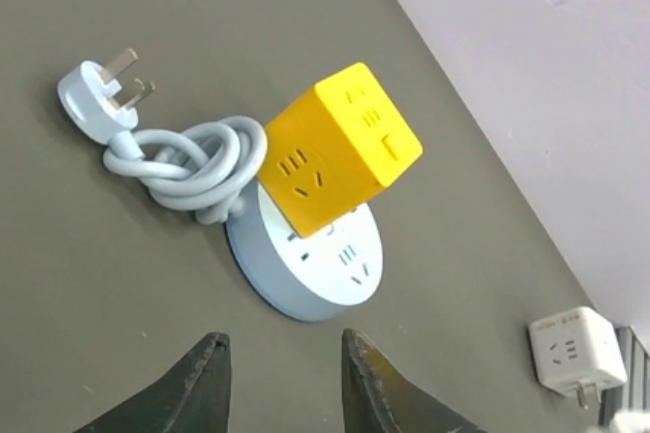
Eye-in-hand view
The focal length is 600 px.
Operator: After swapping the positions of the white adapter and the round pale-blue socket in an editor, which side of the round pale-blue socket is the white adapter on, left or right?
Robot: Left.
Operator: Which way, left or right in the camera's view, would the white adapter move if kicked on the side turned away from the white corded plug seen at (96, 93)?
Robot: Left.
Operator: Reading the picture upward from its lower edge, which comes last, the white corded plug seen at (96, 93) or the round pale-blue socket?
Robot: The white corded plug.
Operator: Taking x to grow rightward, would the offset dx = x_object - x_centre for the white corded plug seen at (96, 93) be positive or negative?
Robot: Negative.
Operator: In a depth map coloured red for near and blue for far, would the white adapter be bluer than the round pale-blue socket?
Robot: Yes.
